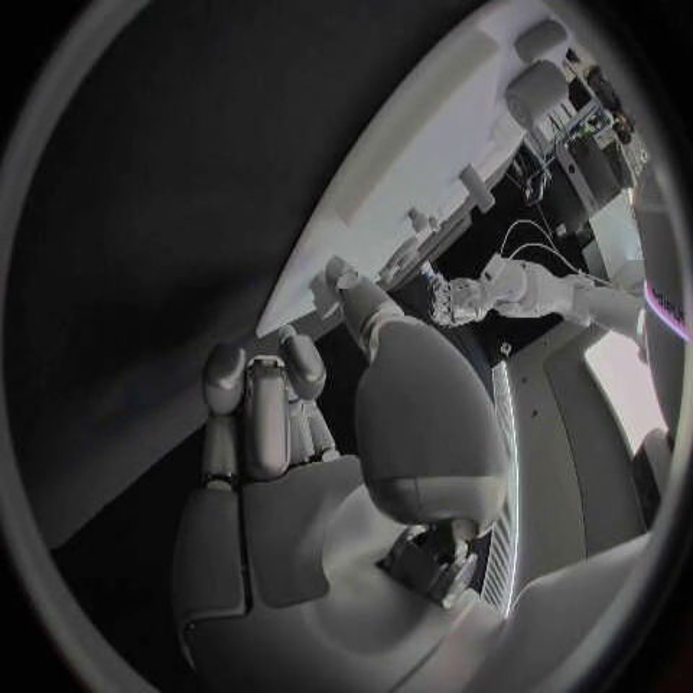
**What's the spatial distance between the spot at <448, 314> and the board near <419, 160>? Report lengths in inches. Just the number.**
13.9

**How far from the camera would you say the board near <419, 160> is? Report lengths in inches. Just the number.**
3.1

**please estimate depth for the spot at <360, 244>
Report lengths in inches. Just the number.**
6.3

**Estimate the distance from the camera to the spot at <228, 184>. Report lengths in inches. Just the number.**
2.1

